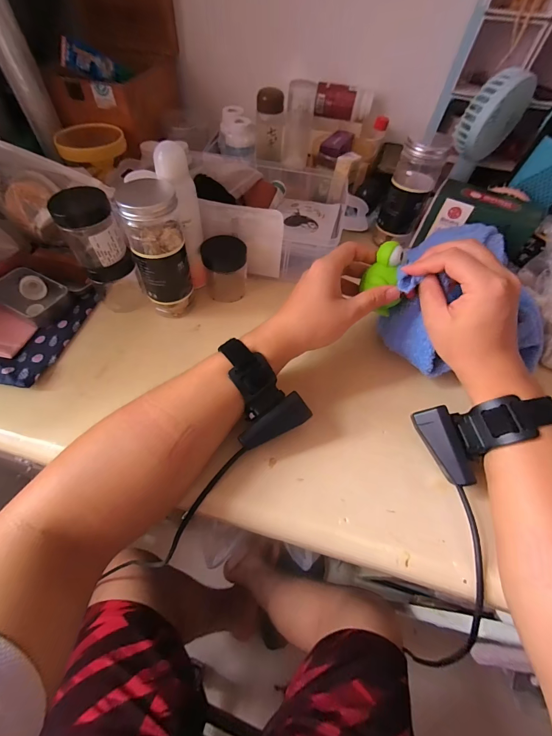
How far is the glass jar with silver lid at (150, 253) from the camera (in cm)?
35.9
